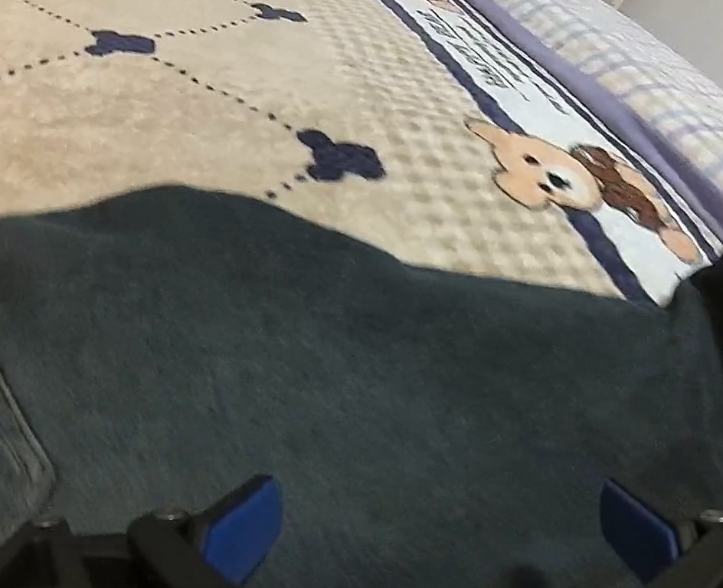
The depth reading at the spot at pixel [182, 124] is 33.4 cm.
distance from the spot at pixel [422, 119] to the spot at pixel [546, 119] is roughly 19.6 cm
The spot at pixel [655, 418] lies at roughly 25.7 cm from the camera.
